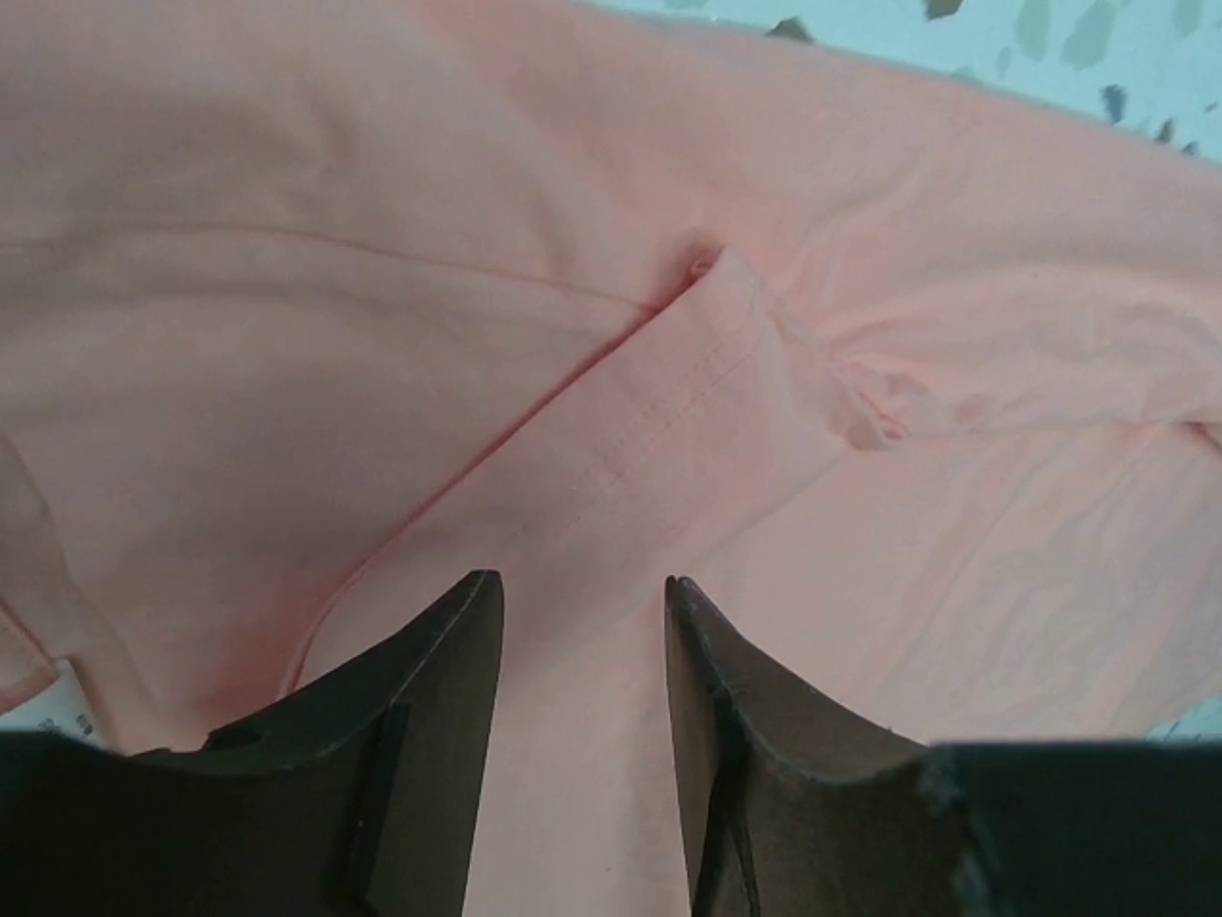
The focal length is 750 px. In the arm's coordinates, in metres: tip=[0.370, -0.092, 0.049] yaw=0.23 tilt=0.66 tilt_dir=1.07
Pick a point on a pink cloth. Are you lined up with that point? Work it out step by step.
Pink cloth: at (396, 295)
Going straight down, the gripper lands at: (513, 513)
Error right in the image ≈ -0.023 m
Error up in the image ≈ 0.054 m
Image right, in the arm's axes = (cos(yaw), sin(yaw)) = (cos(0.23), sin(0.23)) = (0.974, 0.228)
Image up, in the arm's axes = (-sin(yaw), cos(yaw)) = (-0.228, 0.974)
Move = error right × image right + error up × image up = -0.023 × (0.974, 0.228) + 0.054 × (-0.228, 0.974) = (-0.035, 0.047) m
Target = tip + move = (0.370, -0.092) + (-0.035, 0.047) = (0.335, -0.045) m
Length of the move = √((-0.035)² + 0.047²) = 0.059 m
Lined up (within 0.02 m)? 0.059 ≥ 0.02, so no
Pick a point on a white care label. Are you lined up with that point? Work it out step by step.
White care label: at (62, 711)
Going straight down, the gripper lands at: (513, 513)
Error right in the image ≈ -0.097 m
Error up in the image ≈ -0.023 m
Image right, in the arm's axes = (cos(yaw), sin(yaw)) = (cos(0.23), sin(0.23)) = (0.974, 0.228)
Image up, in the arm's axes = (-sin(yaw), cos(yaw)) = (-0.228, 0.974)
Move = error right × image right + error up × image up = -0.097 × (0.974, 0.228) + (-0.023) × (-0.228, 0.974) = (-0.089, -0.045) m
Target = tip + move = (0.370, -0.092) + (-0.089, -0.045) = (0.281, -0.137) m
Length of the move = √((-0.089)² + (-0.045)²) = 0.100 m
Lined up (within 0.02 m)? 0.100 ≥ 0.02, so no
